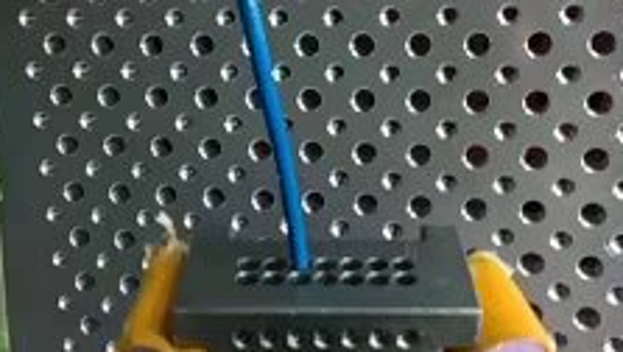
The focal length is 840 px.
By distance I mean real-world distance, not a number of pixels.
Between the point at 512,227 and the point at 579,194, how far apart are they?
2.6 centimetres

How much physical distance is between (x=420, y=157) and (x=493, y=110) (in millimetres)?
32

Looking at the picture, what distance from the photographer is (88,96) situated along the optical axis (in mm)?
327

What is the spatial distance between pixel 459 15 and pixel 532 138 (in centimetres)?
5.0

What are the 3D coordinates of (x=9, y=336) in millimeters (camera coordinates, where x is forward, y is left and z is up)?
(372, 132, -70)

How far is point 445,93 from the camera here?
0.295 m

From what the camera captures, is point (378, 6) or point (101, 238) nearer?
point (378, 6)

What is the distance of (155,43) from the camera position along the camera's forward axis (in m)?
0.320

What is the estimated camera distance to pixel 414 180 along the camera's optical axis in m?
0.307

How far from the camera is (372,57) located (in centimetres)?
29.6

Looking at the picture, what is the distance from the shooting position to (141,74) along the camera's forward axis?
1.047ft

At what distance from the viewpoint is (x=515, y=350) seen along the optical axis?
11.7 cm

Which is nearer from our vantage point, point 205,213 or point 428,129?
point 428,129

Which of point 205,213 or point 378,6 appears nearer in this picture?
point 378,6

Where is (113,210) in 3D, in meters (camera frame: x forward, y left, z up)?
(0.340, 0.080, -0.014)

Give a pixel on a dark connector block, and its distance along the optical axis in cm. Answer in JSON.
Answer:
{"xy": [333, 272], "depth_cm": 11.9}

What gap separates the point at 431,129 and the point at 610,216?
69mm

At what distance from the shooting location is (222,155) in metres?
0.322

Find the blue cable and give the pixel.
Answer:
(258, 20)
